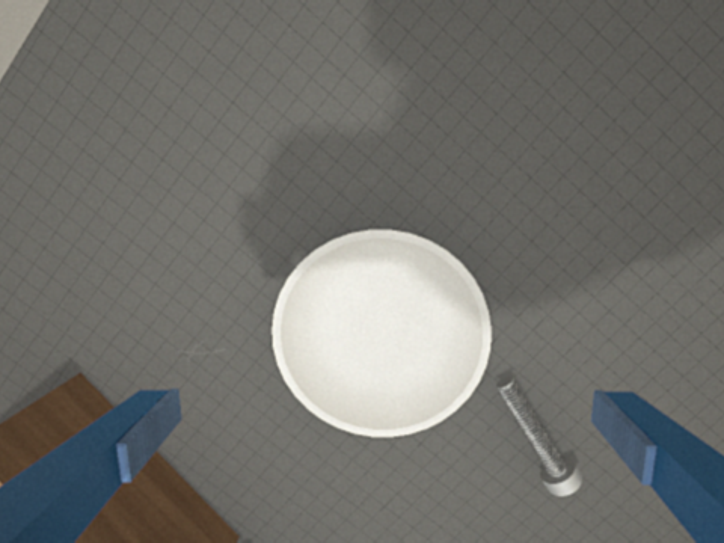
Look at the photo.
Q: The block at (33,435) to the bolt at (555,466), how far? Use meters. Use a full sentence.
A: The distance from the block at (33,435) to the bolt at (555,466) is 0.197 meters.
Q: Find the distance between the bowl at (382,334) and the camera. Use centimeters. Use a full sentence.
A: From the viewpoint of this photo, the bowl at (382,334) is 18.6 centimeters away.
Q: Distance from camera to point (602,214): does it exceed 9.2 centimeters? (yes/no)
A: yes
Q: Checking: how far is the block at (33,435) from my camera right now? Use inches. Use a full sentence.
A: The distance between the lens and the block at (33,435) is 6.8 inches.
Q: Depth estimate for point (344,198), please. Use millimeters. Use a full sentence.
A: Along the camera's viewing axis, point (344,198) is 180 millimeters out.
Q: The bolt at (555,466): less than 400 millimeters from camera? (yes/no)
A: yes
